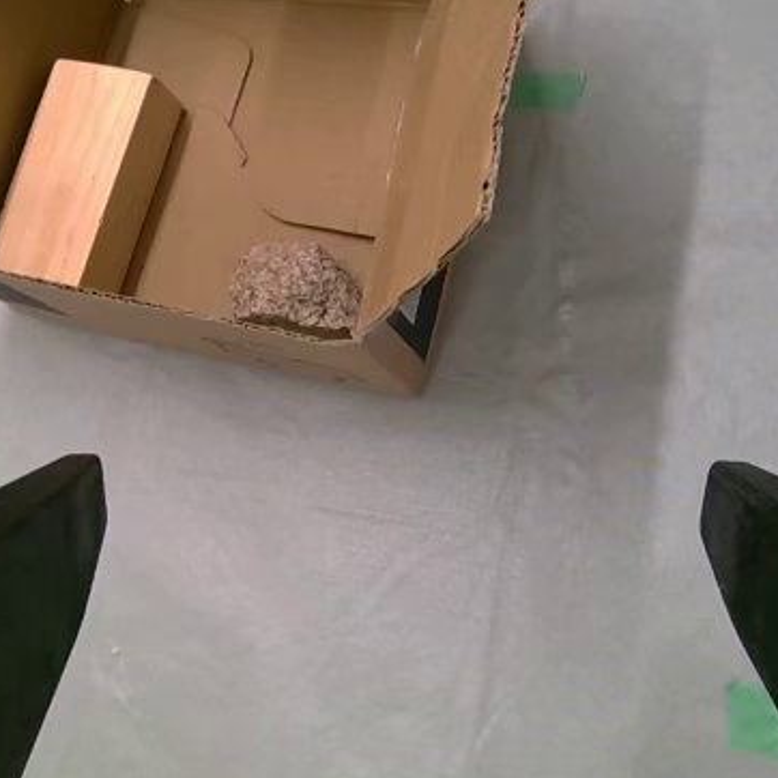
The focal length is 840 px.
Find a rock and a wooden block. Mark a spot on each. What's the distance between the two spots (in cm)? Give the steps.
Rock: pixel (291, 284), depth ≈ 33.4 cm
Wooden block: pixel (106, 123), depth ≈ 35.1 cm
Difference across the image ≈ 10.5 cm
Depth difference = 35.1 − 33.4 = 1.7 cm
Straight-line distance = √(difference across the image² + depth difference²) = √(10.5² + 1.7²) = 10.6 cm
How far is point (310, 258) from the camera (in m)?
0.338
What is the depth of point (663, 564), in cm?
29.0
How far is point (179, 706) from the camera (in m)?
0.322
